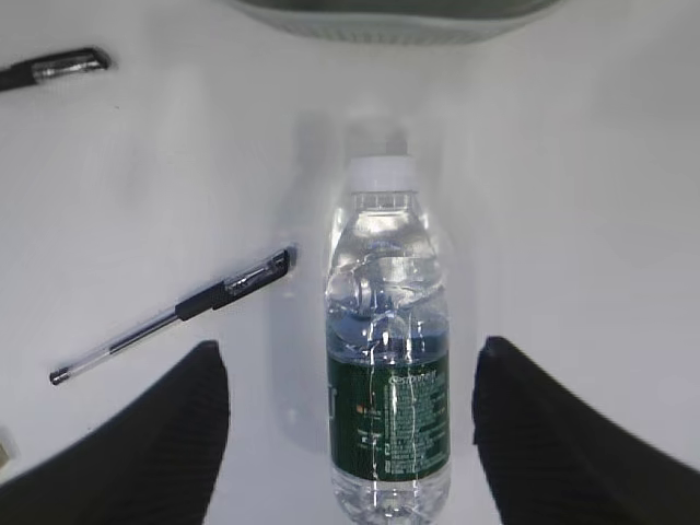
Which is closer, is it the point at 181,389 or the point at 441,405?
the point at 181,389

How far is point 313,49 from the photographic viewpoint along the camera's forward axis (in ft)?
0.908

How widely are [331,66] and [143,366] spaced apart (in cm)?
19.4

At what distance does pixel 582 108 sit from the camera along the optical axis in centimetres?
27.5

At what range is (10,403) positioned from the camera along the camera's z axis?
1.014ft

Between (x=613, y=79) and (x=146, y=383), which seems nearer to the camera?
(x=613, y=79)

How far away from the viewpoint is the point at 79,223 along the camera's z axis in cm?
29.3

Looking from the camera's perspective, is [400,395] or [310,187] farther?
[310,187]

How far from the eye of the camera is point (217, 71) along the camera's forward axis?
280 millimetres

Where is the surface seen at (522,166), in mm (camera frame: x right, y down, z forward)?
(89, -39, 280)

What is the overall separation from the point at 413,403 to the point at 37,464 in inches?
9.06

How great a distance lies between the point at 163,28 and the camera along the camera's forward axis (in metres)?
0.278

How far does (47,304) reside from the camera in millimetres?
300

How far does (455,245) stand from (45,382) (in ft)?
0.795

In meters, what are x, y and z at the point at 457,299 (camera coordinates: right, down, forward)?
(0.057, 0.031, 0.290)

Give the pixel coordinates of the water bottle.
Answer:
(388, 373)

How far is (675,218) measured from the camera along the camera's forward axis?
0.919 feet

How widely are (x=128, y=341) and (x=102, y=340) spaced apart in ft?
0.051
